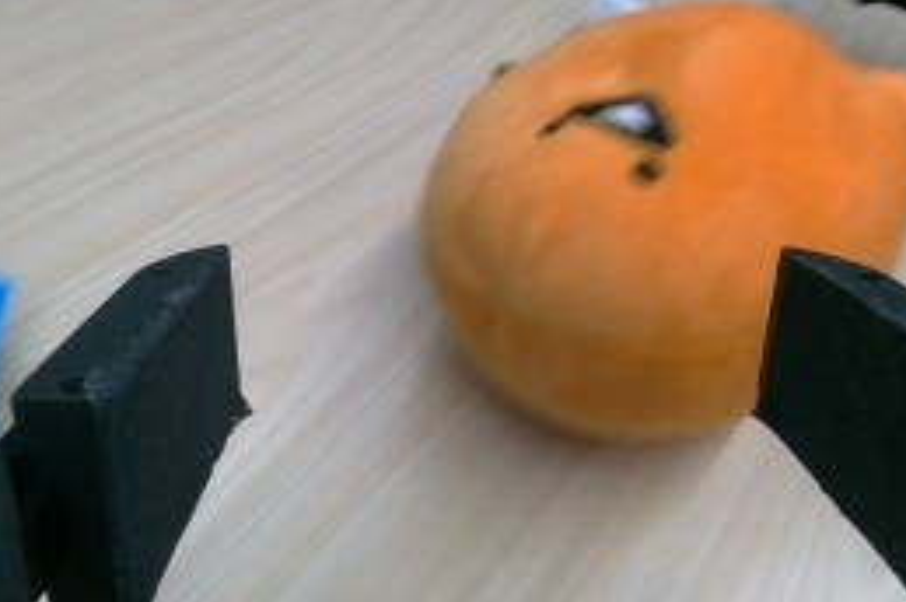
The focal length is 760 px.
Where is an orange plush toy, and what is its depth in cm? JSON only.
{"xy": [687, 145], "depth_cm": 17.3}
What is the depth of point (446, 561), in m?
0.198
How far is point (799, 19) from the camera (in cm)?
45.6
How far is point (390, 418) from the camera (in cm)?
22.8
